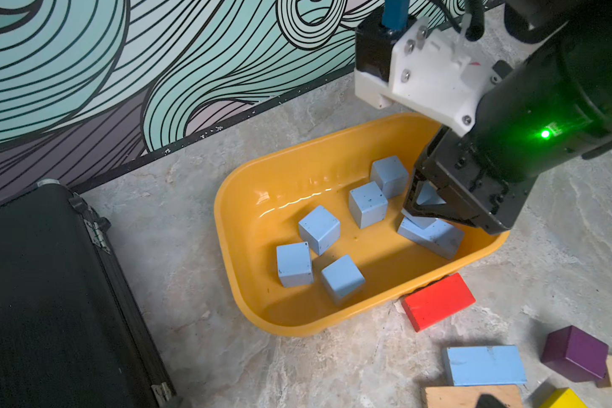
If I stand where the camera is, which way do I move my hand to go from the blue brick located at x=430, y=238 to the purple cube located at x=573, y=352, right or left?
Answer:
right
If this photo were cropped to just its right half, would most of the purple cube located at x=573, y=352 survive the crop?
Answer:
yes
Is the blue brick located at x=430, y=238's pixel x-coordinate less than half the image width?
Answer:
no
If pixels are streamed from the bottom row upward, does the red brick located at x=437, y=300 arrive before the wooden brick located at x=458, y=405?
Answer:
no
